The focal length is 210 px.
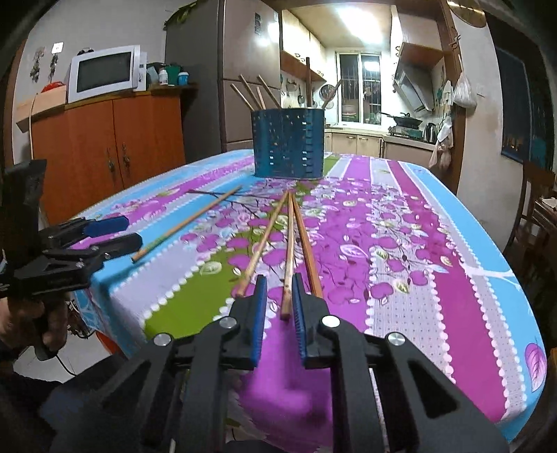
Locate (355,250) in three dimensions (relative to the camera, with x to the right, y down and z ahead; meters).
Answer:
(0.072, 0.019, 0.193)

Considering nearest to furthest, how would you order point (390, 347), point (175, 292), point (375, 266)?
point (390, 347)
point (175, 292)
point (375, 266)

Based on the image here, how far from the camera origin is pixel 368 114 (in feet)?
9.848

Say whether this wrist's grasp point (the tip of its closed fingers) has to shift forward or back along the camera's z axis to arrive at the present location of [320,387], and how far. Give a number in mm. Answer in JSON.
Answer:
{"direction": "back", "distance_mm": 43}

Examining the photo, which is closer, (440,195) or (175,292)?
(175,292)

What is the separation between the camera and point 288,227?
0.771ft

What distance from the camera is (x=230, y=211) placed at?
28.2 cm

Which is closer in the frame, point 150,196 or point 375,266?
point 375,266

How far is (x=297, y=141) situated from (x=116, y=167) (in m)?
0.845

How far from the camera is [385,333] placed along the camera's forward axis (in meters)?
0.111

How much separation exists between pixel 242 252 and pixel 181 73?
3.838 feet

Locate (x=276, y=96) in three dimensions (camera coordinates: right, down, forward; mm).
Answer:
(-17, -911, 1243)

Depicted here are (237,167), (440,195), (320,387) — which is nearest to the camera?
(320,387)

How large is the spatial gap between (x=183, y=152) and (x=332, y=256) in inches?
45.17

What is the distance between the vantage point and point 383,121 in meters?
2.886

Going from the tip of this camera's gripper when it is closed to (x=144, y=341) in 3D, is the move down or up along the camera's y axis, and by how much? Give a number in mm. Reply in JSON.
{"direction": "down", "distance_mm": 41}

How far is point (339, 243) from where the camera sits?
0.205 metres

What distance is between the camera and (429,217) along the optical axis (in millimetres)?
250

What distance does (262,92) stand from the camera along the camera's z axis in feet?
3.631

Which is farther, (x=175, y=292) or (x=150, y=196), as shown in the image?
(x=150, y=196)

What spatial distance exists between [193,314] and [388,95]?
3.832 m

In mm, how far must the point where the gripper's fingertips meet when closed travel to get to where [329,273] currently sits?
54

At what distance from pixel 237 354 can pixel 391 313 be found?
111 mm

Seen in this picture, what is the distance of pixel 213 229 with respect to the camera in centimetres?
23.9

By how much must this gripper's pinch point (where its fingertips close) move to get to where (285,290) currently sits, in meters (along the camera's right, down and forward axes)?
(0.003, 0.006, 0.018)

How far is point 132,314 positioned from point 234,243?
12.0 centimetres

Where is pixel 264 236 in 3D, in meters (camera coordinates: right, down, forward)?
(-0.015, 0.006, 0.213)
